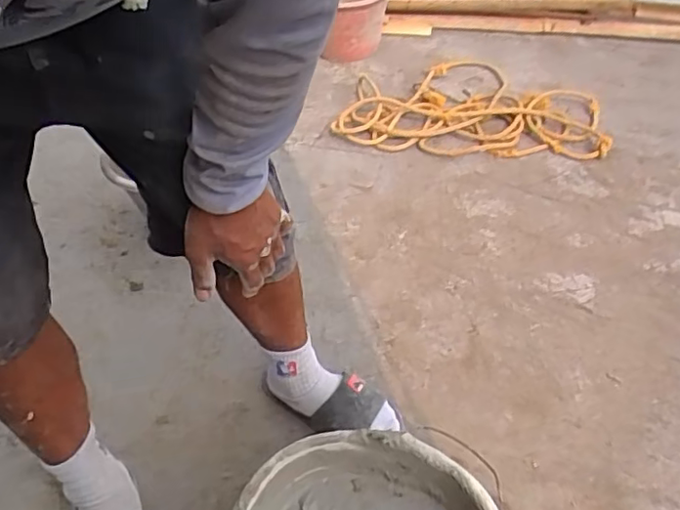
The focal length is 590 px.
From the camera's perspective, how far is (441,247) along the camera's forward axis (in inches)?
47.56

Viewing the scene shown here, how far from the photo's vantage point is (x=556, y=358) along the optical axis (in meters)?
1.004

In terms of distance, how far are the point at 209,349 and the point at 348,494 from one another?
1.440ft

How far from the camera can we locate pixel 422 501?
0.704m

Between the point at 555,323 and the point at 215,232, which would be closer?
the point at 215,232

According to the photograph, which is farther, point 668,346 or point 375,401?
point 668,346

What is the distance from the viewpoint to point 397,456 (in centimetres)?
69.4

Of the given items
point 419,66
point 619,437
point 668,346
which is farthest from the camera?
point 419,66

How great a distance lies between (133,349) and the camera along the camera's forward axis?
3.533 feet

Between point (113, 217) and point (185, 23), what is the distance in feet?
2.866

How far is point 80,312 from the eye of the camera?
3.678 ft

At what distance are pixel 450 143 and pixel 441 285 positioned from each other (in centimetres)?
47.7

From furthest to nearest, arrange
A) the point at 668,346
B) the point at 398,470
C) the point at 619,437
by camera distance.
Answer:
the point at 668,346
the point at 619,437
the point at 398,470

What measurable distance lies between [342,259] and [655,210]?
2.187ft

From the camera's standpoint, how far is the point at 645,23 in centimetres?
181.3

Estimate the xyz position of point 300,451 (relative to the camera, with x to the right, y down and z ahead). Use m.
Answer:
(-0.047, 0.232, 0.698)

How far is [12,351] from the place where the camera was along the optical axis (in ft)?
2.024

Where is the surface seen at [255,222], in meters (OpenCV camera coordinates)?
(-0.085, -0.033, 0.599)

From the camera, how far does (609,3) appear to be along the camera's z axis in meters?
1.859

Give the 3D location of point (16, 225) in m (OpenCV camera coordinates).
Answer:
(-0.317, -0.029, 0.581)

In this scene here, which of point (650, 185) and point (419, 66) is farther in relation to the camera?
point (419, 66)

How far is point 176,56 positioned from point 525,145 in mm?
1091

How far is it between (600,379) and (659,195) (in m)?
0.537
